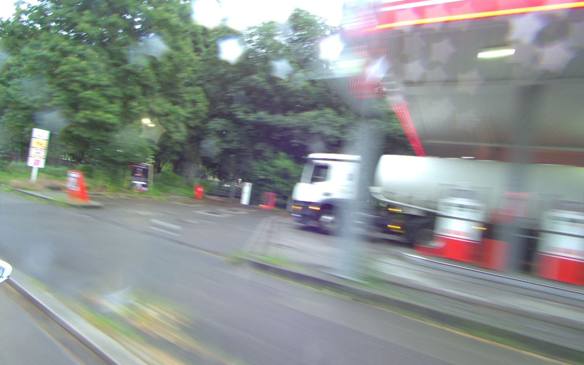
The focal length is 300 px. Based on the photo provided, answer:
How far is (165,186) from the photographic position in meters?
19.5

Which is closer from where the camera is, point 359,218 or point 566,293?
point 359,218

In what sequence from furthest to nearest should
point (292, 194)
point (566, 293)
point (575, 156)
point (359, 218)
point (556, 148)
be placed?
1. point (292, 194)
2. point (575, 156)
3. point (556, 148)
4. point (566, 293)
5. point (359, 218)

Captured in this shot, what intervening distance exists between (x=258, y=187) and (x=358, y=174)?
15.0 metres

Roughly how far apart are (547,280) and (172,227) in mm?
9574

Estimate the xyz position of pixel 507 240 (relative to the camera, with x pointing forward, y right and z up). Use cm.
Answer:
(727, 518, -115)

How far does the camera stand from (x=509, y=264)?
7201 millimetres

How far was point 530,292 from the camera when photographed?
660 centimetres

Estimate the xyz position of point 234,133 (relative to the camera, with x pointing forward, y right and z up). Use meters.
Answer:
(19.18, -3.78, 3.52)

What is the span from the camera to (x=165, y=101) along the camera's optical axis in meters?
18.4

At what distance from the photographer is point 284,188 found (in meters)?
18.7

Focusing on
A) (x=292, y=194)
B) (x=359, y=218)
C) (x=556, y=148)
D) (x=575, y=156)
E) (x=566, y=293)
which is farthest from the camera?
(x=292, y=194)

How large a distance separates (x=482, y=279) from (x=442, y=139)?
331 inches

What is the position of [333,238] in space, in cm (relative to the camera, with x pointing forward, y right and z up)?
(1081, 144, -166)

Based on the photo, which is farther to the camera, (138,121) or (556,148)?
(138,121)

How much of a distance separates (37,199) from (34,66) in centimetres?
636

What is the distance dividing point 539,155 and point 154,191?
1951 centimetres

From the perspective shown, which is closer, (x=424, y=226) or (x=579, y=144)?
(x=424, y=226)

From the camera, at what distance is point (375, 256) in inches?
324

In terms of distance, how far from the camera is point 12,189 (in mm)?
11281

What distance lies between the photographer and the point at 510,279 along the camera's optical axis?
695 cm

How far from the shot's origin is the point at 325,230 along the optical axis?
1137 centimetres

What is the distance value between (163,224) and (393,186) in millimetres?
8000
